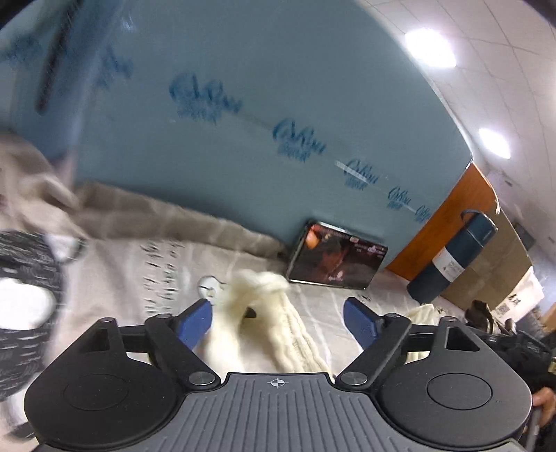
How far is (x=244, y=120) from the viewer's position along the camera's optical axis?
0.19 m

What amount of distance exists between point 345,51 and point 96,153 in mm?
213

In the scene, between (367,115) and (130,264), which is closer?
(130,264)

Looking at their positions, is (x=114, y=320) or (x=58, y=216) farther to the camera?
(x=58, y=216)

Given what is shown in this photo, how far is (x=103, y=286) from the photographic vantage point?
14.6cm

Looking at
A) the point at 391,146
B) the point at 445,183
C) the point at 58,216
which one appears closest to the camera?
the point at 58,216

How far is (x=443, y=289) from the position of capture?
44.4 centimetres

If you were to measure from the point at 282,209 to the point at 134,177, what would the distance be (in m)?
0.14

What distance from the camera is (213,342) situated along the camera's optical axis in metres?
0.17

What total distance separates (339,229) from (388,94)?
0.16m

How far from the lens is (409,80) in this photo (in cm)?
20.2

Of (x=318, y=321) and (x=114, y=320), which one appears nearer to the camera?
(x=114, y=320)

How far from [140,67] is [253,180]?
13.6 cm

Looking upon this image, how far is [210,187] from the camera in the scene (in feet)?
0.70

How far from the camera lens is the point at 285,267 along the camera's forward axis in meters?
0.30

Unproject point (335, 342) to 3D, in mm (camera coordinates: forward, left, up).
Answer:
(237, -54, -101)

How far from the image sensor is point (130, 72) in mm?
128

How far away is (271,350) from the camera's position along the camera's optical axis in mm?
187

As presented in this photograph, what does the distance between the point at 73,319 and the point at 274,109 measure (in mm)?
208

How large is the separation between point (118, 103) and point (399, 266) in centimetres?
53.7

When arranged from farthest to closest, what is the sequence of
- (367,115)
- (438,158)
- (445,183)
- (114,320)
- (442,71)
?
(442,71) > (445,183) > (438,158) > (367,115) > (114,320)

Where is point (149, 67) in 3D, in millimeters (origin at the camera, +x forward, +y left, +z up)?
(132, 89, 116)

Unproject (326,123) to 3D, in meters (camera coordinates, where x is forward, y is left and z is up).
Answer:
(0.211, -0.041, 0.102)
